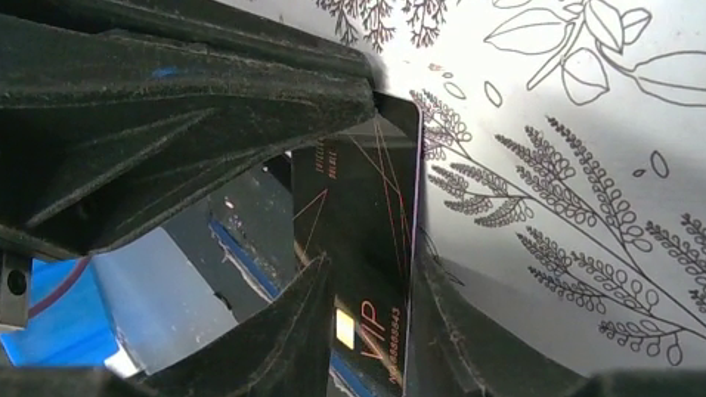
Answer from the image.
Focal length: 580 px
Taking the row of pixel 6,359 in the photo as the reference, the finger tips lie above it.
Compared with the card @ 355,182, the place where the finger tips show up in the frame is lower.
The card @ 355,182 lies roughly 28 mm from the fingertips.
